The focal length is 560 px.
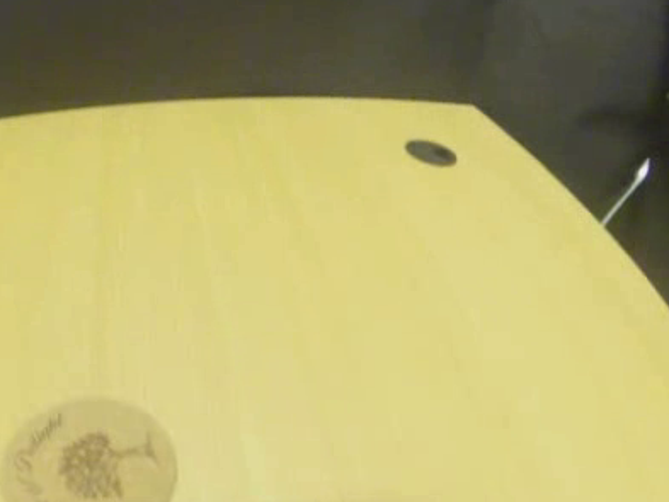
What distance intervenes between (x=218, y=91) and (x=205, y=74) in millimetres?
29

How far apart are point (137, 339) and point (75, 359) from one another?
0.131 feet

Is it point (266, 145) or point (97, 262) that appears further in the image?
point (266, 145)

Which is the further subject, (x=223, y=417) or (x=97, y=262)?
(x=97, y=262)

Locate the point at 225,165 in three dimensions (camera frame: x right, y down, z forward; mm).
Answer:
(-95, -90, 507)

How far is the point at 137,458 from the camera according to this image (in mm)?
247

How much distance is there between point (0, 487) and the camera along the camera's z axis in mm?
213

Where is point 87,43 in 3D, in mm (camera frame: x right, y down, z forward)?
(-241, -275, 547)

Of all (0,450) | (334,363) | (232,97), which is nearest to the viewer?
(0,450)

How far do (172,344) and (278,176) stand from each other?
234 millimetres

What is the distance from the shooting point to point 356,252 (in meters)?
0.419

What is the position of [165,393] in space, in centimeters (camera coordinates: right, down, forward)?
(-9.0, 8.8, 28.6)

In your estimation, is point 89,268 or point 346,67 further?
point 346,67

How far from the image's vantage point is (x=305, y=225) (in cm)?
44.0

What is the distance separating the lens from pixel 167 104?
62.3 cm

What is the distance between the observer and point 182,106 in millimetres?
621

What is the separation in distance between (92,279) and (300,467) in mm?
205

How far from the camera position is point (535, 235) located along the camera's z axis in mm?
481

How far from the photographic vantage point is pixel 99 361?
0.296 meters

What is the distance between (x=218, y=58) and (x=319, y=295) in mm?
374

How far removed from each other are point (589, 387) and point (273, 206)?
28.5cm

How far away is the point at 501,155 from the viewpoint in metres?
0.607

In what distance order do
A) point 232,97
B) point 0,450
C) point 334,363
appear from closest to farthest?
point 0,450 < point 334,363 < point 232,97
